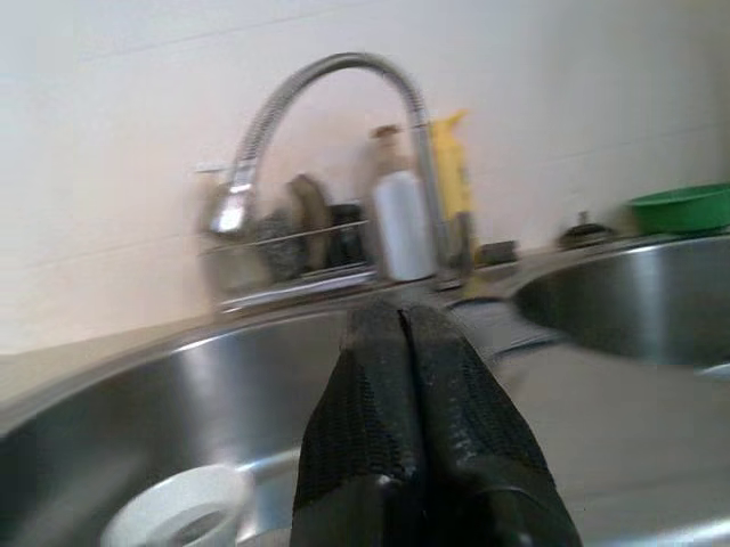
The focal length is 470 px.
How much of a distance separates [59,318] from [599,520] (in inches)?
27.57

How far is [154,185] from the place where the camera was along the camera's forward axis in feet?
1.999

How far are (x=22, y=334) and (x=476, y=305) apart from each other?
2.024ft

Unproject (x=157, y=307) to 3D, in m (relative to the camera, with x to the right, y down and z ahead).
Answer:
(-0.286, 0.048, 0.635)

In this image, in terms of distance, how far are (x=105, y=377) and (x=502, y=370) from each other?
1.270 feet

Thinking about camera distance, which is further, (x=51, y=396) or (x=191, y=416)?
(x=191, y=416)

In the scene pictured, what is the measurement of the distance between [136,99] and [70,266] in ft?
0.789

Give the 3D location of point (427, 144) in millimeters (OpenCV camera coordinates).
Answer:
(66, -138, 499)

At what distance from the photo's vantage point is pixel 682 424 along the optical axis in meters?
0.177

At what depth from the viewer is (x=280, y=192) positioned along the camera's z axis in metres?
0.615

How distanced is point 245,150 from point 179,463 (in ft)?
1.069

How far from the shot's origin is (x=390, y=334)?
0.077 meters

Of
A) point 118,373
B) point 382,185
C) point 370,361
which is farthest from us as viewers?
point 382,185

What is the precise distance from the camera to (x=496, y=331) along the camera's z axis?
1.109ft

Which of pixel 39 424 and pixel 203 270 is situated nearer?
pixel 39 424

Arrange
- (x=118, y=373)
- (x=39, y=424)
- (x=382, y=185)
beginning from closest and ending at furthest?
(x=39, y=424), (x=118, y=373), (x=382, y=185)

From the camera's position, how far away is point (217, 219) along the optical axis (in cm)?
35.8

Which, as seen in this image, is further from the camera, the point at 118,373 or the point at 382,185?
the point at 382,185

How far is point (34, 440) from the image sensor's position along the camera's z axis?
0.373 metres

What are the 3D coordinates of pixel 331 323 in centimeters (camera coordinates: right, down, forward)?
(-4.0, 5.9, 53.3)

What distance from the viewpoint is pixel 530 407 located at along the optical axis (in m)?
0.219

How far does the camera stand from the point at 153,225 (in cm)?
61.7

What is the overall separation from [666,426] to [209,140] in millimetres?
582
